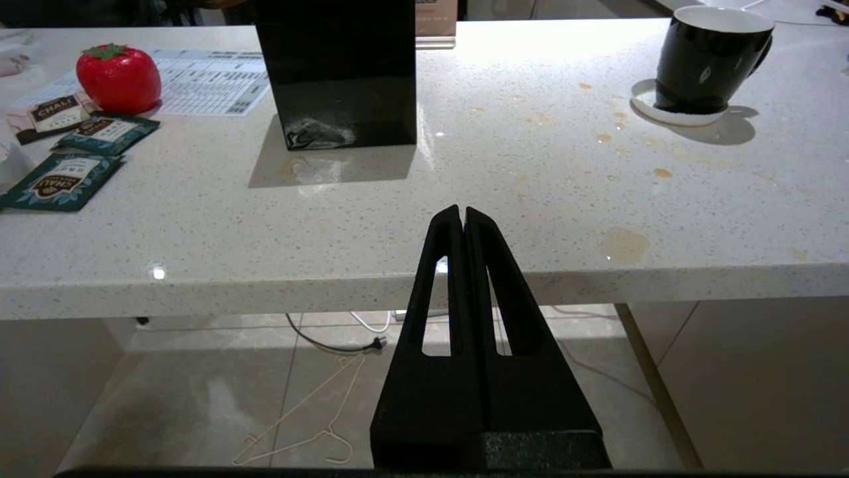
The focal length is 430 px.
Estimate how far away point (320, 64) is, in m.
0.381
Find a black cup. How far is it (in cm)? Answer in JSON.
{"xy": [718, 42], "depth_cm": 41.9}
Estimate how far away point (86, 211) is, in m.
0.373
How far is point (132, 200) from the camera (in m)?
0.384
